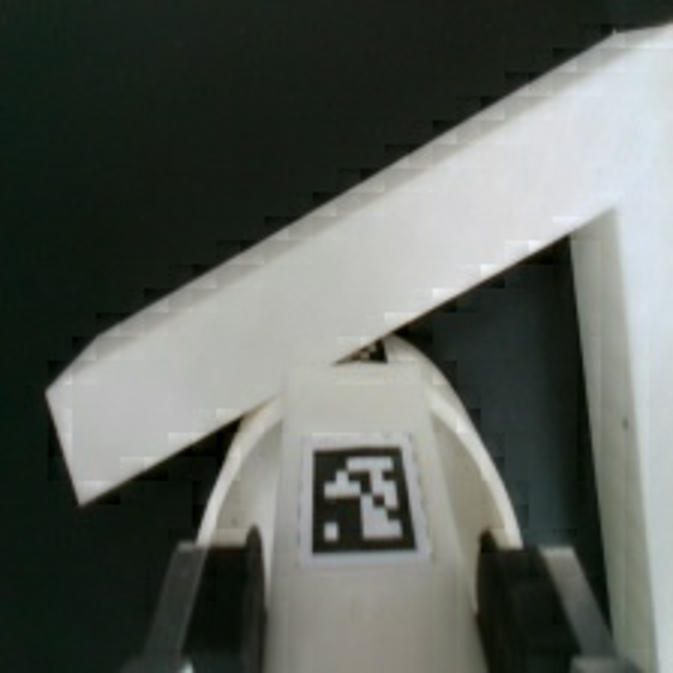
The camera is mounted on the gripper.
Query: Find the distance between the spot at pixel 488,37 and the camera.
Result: 146 millimeters
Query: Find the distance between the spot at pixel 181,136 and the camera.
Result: 148 millimeters
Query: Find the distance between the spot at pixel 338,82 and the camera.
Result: 147 millimeters
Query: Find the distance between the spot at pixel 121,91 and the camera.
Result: 146 millimeters
